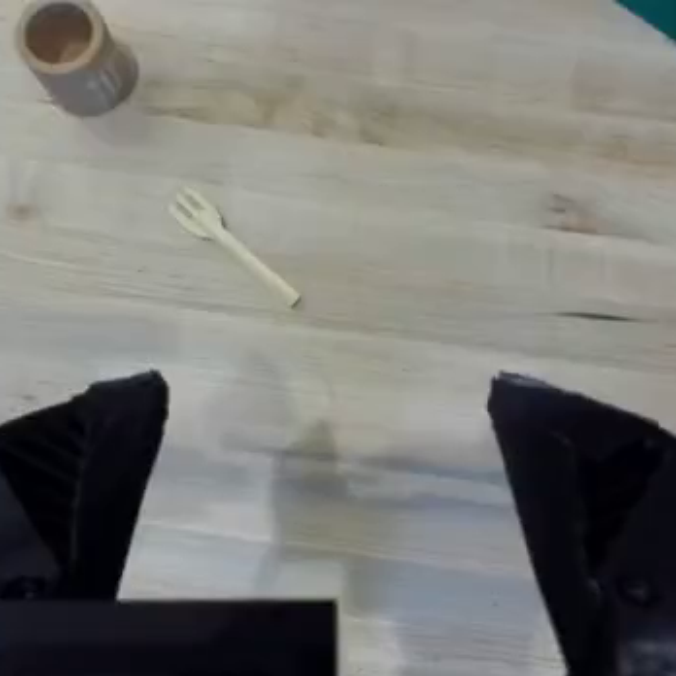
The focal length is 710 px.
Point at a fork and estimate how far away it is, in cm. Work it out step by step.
Position in the image: (236, 245)
Endpoints: (176, 195), (287, 306)
Size in pixels = √((287 − 176)² + (306 − 195)²) = 157 px
Physical size ≈ 11.2 cm
Distance from the camera = focal length × physical size ÷ size in pixels = 710 × 11.2 ÷ 157 = 50.6 cm
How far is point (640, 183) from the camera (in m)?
0.506
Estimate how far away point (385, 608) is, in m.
0.460
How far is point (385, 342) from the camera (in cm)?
48.6
